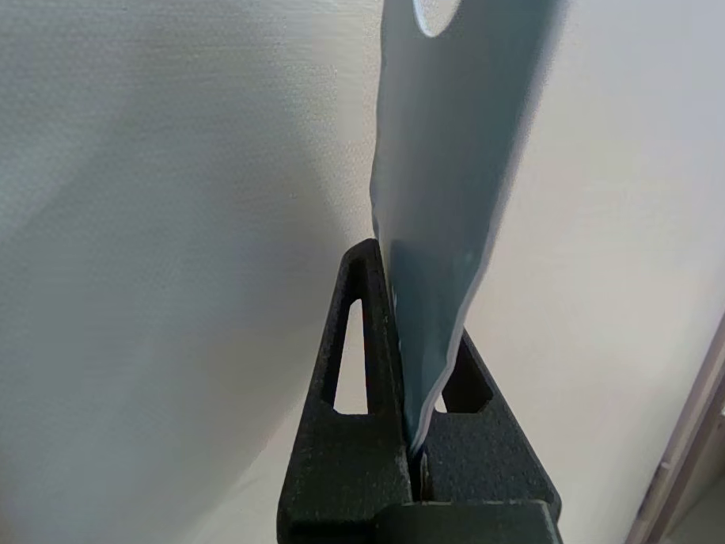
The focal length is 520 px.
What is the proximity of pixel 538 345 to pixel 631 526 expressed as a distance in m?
0.817

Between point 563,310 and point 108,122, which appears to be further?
point 563,310

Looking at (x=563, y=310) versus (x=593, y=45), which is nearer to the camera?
(x=593, y=45)

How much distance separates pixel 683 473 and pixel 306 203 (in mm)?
1017

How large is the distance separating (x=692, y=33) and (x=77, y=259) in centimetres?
36.5

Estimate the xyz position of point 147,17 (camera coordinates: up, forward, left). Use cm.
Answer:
(6.2, 12.3, 5.2)

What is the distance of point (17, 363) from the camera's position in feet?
0.442

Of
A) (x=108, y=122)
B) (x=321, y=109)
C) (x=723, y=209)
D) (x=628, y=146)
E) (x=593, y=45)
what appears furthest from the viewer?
(x=723, y=209)

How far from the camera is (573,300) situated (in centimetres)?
35.4

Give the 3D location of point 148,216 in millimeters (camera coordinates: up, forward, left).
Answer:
(16, 147, 62)

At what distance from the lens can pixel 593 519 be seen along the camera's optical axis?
0.678 metres

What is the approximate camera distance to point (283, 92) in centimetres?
15.6

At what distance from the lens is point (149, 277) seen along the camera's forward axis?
154 millimetres

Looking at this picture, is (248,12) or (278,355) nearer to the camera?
(248,12)

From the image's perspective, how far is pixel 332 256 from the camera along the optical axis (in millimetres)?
196

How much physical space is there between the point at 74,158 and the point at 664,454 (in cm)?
100.5

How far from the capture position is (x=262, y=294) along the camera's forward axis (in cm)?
18.6

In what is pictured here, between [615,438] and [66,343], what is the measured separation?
0.597m

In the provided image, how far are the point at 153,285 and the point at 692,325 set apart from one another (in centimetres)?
66.0

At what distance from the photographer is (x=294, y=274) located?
19.0 cm

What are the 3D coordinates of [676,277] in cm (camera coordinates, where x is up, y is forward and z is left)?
(-0.6, 49.8, -29.6)

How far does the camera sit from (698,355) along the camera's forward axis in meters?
0.733

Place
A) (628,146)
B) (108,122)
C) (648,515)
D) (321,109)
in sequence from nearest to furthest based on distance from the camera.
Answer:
1. (108,122)
2. (321,109)
3. (628,146)
4. (648,515)
